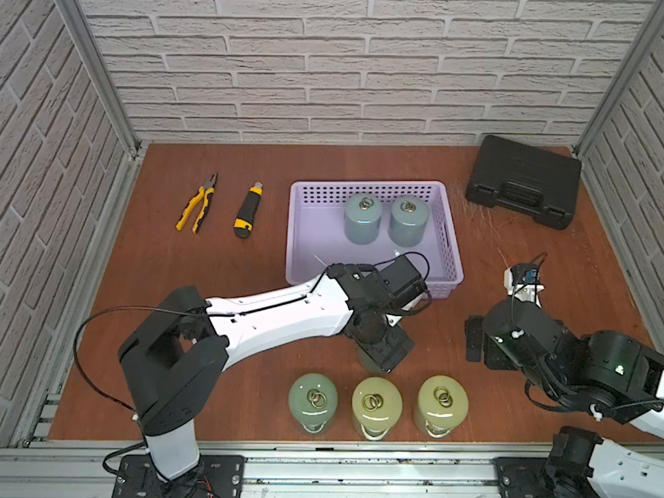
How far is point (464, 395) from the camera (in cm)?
76.7
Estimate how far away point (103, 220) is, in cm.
113.2
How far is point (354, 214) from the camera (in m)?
1.002
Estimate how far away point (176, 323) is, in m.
0.470
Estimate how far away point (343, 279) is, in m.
0.613
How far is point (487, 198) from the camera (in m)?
1.077
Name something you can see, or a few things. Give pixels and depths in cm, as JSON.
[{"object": "black plastic tool case", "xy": [543, 183], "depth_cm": 108.6}]
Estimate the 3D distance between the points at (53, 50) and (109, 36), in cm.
13.2
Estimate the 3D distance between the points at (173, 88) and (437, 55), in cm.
62.4
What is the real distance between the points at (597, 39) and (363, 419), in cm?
91.1
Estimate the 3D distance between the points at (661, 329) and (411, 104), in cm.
72.2
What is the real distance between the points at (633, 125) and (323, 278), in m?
0.883
